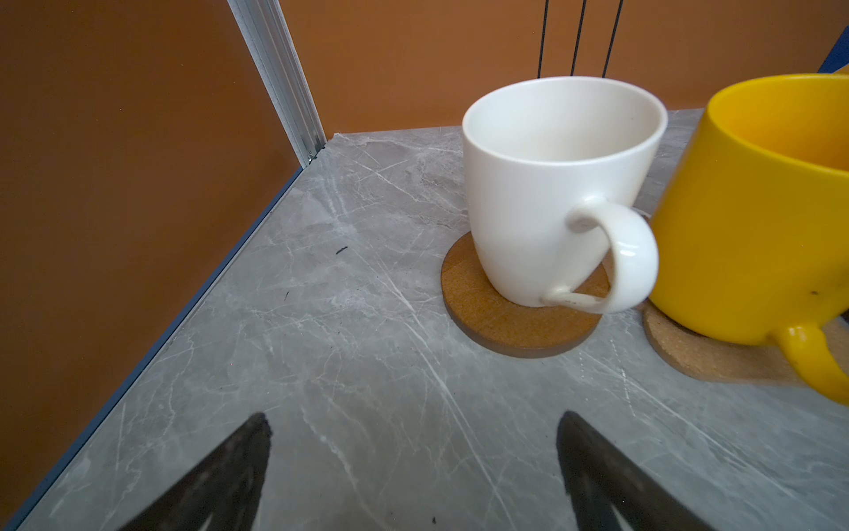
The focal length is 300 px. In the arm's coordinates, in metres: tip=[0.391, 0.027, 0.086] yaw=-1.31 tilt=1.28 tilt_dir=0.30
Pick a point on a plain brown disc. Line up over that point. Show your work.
Plain brown disc: at (517, 330)
Going straight down, the gripper lands at: (432, 490)
Gap right in the picture ≈ 0.057 m
Gap up in the picture ≈ 0.070 m
Picture right, in the arm's axes = (cos(yaw), sin(yaw)) = (cos(-1.31), sin(-1.31)) = (0.258, -0.966)
Picture up, in the arm's axes = (-sin(yaw), cos(yaw)) = (0.966, 0.258)
Move = gap right × picture right + gap up × picture up = 0.057 × (0.258, -0.966) + 0.070 × (0.966, 0.258) = (0.082, -0.037) m
Target = tip + move = (0.391, 0.027) + (0.082, -0.037) = (0.473, -0.010) m
Distance to move = √(0.082² + (-0.037)²) = 0.090 m
Lined up before the move (within 0.02 m)? 0.090 ≥ 0.02, so no
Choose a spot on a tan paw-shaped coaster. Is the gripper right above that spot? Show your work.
Tan paw-shaped coaster: at (712, 360)
Going straight down, the gripper lands at: (432, 490)
Gap right in the picture ≈ 0.152 m
Gap up in the picture ≈ 0.045 m
Picture right, in the arm's axes = (cos(yaw), sin(yaw)) = (cos(-1.31), sin(-1.31)) = (0.258, -0.966)
Picture up, in the arm's axes = (-sin(yaw), cos(yaw)) = (0.966, 0.258)
Move = gap right × picture right + gap up × picture up = 0.152 × (0.258, -0.966) + 0.045 × (0.966, 0.258) = (0.083, -0.135) m
Target = tip + move = (0.391, 0.027) + (0.083, -0.135) = (0.474, -0.108) m
Distance to move = √(0.083² + (-0.135)²) = 0.158 m
Lined up (within 0.02 m)? 0.158 ≥ 0.02, so no
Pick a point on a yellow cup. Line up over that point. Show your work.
Yellow cup: at (750, 220)
Going straight down, the gripper lands at: (432, 490)
Gap right in the picture ≈ 0.141 m
Gap up in the picture ≈ 0.063 m
Picture right, in the arm's axes = (cos(yaw), sin(yaw)) = (cos(-1.31), sin(-1.31)) = (0.258, -0.966)
Picture up, in the arm's axes = (-sin(yaw), cos(yaw)) = (0.966, 0.258)
Move = gap right × picture right + gap up × picture up = 0.141 × (0.258, -0.966) + 0.063 × (0.966, 0.258) = (0.097, -0.120) m
Target = tip + move = (0.391, 0.027) + (0.097, -0.120) = (0.488, -0.093) m
Distance to move = √(0.097² + (-0.120)²) = 0.154 m
Lined up before the move (within 0.02 m)? 0.154 ≥ 0.02, so no
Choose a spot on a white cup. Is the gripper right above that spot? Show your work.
White cup: at (561, 139)
Going straight down, the gripper lands at: (432, 490)
Gap right in the picture ≈ 0.090 m
Gap up in the picture ≈ 0.132 m
Picture right, in the arm's axes = (cos(yaw), sin(yaw)) = (cos(-1.31), sin(-1.31)) = (0.258, -0.966)
Picture up, in the arm's axes = (-sin(yaw), cos(yaw)) = (0.966, 0.258)
Move = gap right × picture right + gap up × picture up = 0.090 × (0.258, -0.966) + 0.132 × (0.966, 0.258) = (0.151, -0.053) m
Target = tip + move = (0.391, 0.027) + (0.151, -0.053) = (0.542, -0.026) m
Distance to move = √(0.151² + (-0.053)²) = 0.160 m
Lined up (within 0.02 m)? 0.160 ≥ 0.02, so no
